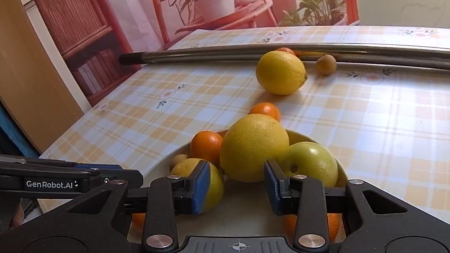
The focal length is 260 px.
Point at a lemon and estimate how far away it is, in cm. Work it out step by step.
Location: (256, 138)
Edge pixels: (227, 175), (275, 119)
Size in the image = √((275 − 227)² + (175 − 119)²) = 74 px
Physical size ≈ 6.1 cm
Depth = focal length × physical size ÷ size in the image = 260 × 6.1 ÷ 74 = 21.4 cm
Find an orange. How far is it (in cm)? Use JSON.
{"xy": [204, 144], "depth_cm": 23.5}
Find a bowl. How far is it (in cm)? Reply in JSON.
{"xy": [243, 213], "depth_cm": 20.1}
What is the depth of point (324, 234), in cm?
6.0
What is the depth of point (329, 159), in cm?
17.0
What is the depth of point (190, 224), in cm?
20.7
